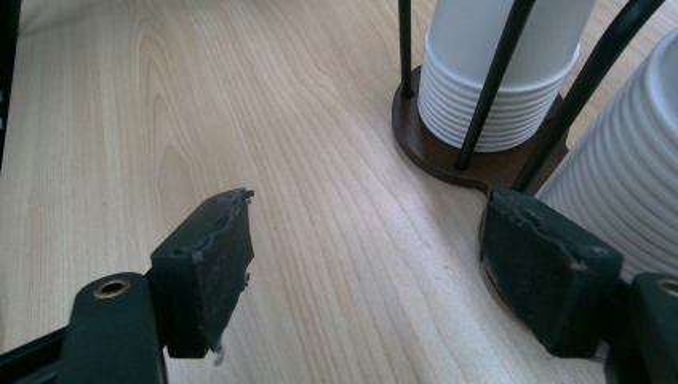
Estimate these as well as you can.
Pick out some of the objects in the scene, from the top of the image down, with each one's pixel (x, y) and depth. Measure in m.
white ribbed cup: [462, 36], 0.156 m
white ribbed cup: [619, 181], 0.110 m

